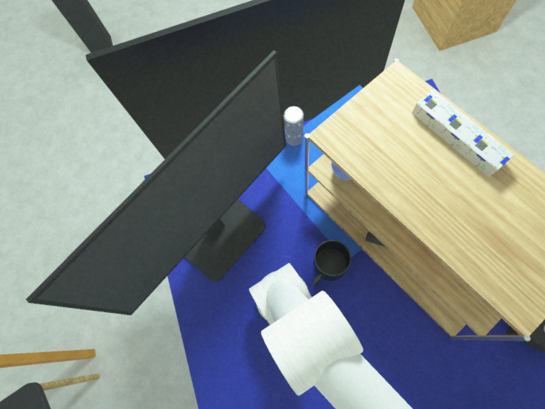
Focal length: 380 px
the can near [294, 126] depth from viewpoint: 101.7 cm
the mug near [331, 261] compared to the box near [462, 134], nearer: the box
pixel [435, 302] distance to camera: 93.7 cm
3D distance between the can near [294, 126] and the monitor near [181, 208]: 41.9 cm
depth to the monitor near [181, 208]: 75.5 cm
true distance the mug near [331, 261] to the box near [462, 134]: 45.7 cm
